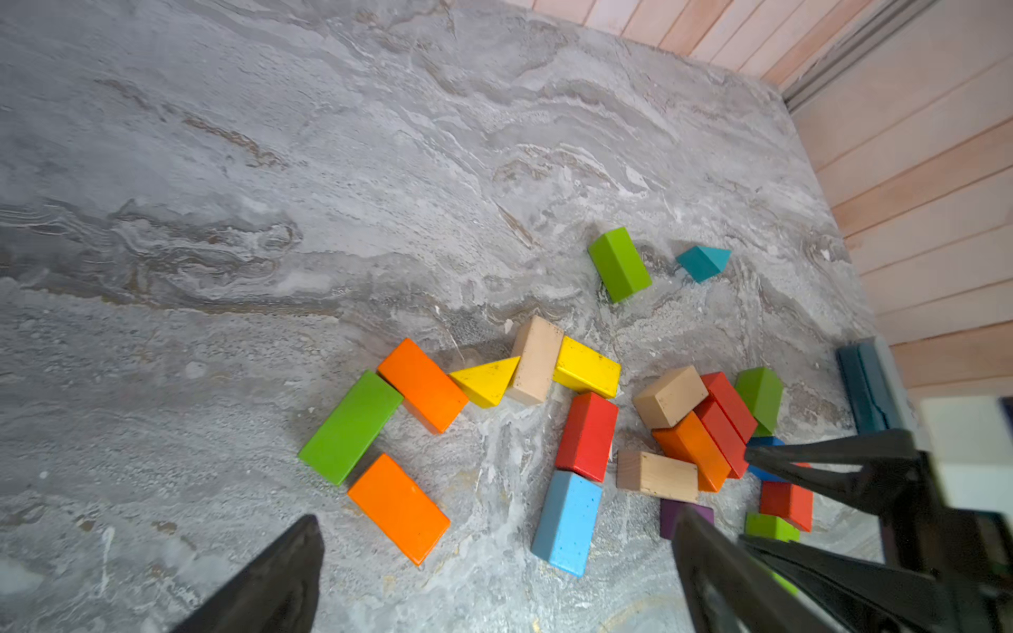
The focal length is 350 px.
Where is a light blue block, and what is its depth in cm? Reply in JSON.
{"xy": [561, 546], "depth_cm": 23.9}
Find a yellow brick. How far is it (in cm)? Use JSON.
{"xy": [585, 372], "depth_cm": 28.2}
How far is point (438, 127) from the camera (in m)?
0.33
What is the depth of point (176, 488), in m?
0.20
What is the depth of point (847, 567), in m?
0.18
